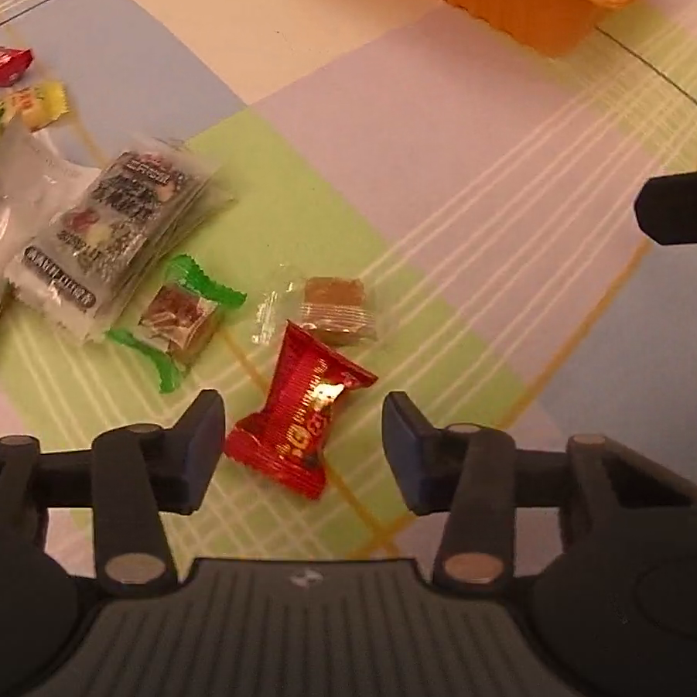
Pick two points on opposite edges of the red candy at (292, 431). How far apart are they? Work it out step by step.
True size ~ 4.4 cm
Endpoints: (267, 477), (336, 351)
Apparent size = sqrt((336 - 267)**2 + (477 - 351)**2) = 144 px
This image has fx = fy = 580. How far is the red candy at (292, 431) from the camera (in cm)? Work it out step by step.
Distance from the camera = focal length * true size / apparent size = 580 * 4.4 / 144 = 17.7 cm
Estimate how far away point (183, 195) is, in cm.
20.7
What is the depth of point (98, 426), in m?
0.178
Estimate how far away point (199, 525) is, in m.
0.162
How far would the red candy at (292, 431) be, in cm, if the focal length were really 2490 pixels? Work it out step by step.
Distance from the camera = focal length * true size / apparent size = 2490 * 4.4 / 144 = 76.1 cm
